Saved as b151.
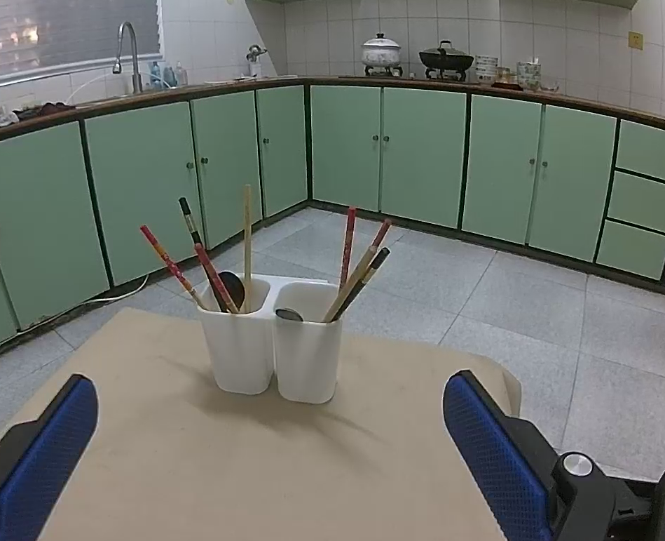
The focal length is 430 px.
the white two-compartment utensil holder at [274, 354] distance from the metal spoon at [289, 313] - 3 inches.
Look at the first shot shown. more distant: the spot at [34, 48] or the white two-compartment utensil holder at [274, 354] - The spot at [34, 48].
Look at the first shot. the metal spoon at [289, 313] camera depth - 16 inches.
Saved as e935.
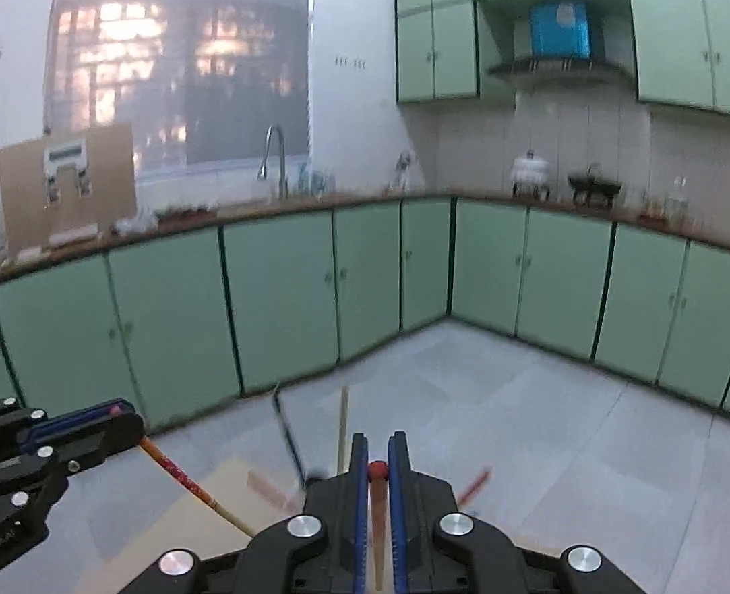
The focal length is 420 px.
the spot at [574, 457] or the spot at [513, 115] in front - The spot at [574, 457].
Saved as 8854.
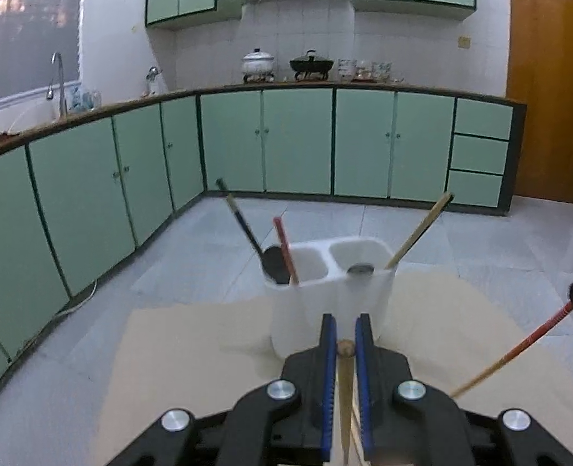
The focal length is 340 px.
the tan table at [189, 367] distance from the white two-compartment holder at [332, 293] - 8 inches.
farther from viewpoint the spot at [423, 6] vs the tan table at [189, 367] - The spot at [423, 6].
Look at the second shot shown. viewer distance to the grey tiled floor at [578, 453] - 50 inches.
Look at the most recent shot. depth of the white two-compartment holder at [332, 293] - 14 inches.
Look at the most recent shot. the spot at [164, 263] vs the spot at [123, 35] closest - The spot at [164, 263].
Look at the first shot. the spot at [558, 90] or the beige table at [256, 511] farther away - The spot at [558, 90].
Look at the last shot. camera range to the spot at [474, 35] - 75 inches.
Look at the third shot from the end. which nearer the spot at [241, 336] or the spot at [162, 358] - The spot at [241, 336].
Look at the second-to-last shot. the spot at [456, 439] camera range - 56 inches.
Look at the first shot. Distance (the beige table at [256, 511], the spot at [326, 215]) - 88 inches.
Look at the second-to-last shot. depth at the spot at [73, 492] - 42 inches.
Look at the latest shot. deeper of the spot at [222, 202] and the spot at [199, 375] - The spot at [222, 202].
